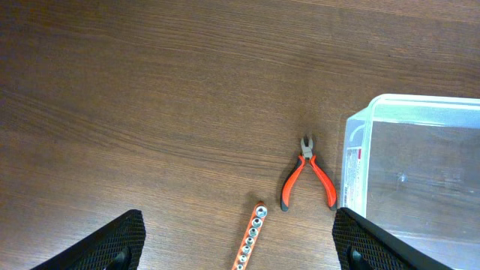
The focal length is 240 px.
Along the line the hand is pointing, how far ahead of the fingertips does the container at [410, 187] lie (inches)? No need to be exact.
8 in
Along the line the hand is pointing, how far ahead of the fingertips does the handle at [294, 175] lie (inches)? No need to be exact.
9 in
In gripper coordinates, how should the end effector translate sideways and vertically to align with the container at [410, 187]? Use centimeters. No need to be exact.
right: 25 cm; down: 15 cm
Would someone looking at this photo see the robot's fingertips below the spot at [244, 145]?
yes
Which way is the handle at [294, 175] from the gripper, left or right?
right
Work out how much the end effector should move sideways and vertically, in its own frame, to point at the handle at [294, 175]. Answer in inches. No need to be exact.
right: 3 in; down: 5 in
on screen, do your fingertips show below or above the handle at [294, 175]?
below
